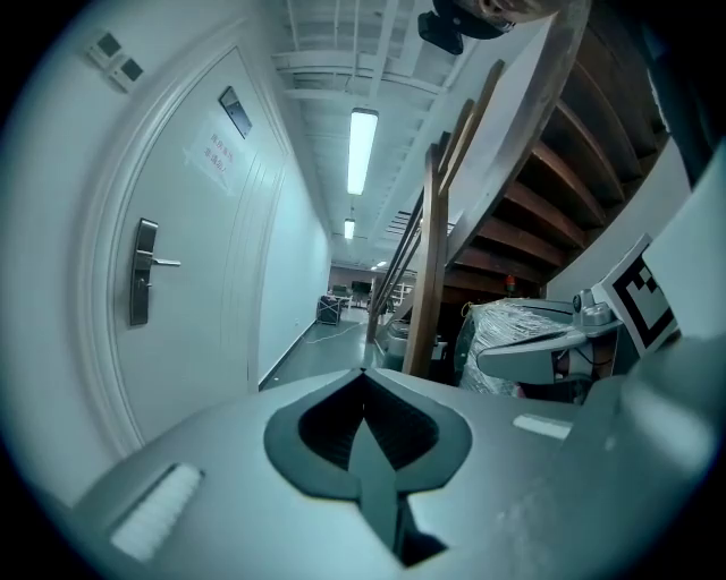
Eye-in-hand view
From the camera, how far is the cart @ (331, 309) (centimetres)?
394.9cm
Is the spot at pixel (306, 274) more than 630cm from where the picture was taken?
no
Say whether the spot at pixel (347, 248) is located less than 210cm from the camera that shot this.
no
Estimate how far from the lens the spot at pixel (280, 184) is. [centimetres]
114.6cm
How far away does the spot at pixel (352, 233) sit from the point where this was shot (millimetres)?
3700mm
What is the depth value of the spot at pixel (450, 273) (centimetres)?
125.3cm
